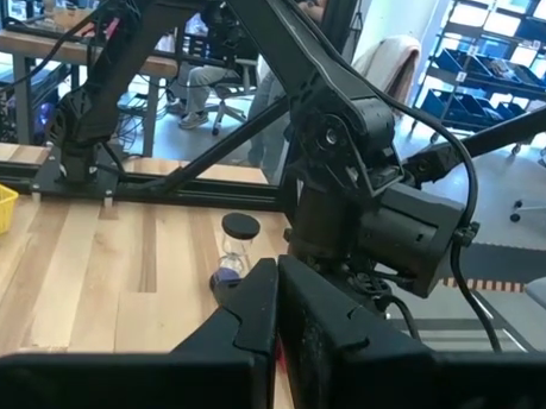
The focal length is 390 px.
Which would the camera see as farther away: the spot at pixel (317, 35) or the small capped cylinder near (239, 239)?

the small capped cylinder near (239, 239)

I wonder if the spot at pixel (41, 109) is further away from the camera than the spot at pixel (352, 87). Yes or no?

yes

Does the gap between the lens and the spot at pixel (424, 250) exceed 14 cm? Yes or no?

yes

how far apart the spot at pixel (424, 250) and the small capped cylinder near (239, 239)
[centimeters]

roughly 23.3 cm

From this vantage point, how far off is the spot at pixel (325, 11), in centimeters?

roughly 57.2 cm

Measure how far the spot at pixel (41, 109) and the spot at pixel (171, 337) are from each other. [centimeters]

roughly 204.2 cm

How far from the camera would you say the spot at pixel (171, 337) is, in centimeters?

roughly 41.1 cm

